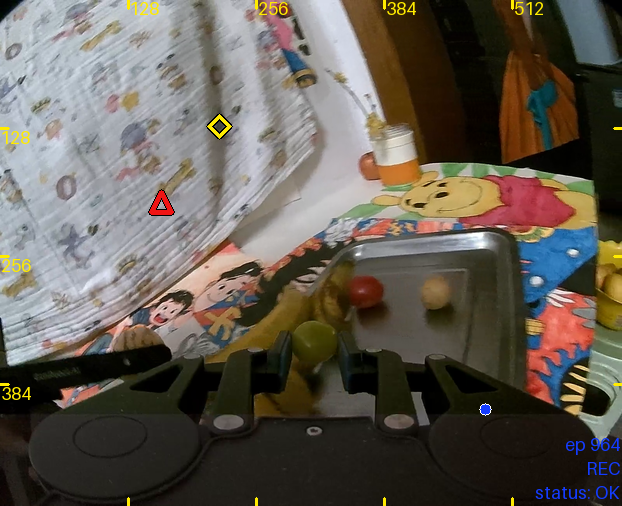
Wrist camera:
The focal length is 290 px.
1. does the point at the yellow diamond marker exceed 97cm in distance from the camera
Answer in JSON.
{"estimate": false}
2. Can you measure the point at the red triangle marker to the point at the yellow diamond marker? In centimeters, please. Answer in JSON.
{"estimate_cm": 15.3}
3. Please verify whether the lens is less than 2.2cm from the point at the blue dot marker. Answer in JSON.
{"estimate": false}
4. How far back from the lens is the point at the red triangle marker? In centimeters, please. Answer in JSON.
{"estimate_cm": 37.3}
